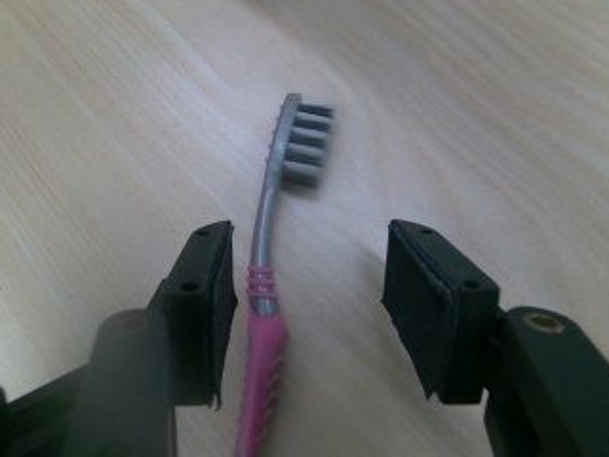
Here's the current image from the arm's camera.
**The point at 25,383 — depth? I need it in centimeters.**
roughly 12.2 centimeters

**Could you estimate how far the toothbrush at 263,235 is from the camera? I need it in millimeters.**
roughly 124 millimeters

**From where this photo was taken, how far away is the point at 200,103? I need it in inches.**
roughly 5.6 inches

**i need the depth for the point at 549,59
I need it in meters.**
roughly 0.142 meters

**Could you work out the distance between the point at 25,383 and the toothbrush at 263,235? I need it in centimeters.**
roughly 8.8 centimeters

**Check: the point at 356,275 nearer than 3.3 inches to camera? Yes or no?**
no

